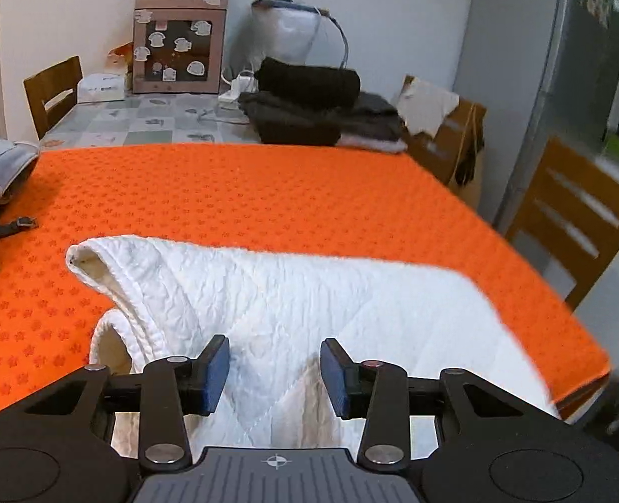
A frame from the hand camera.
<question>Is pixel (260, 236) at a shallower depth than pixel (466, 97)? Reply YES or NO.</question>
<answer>YES</answer>
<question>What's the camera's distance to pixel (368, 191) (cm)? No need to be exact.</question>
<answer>about 61 centimeters</answer>
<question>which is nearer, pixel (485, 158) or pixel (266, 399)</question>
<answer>pixel (266, 399)</answer>
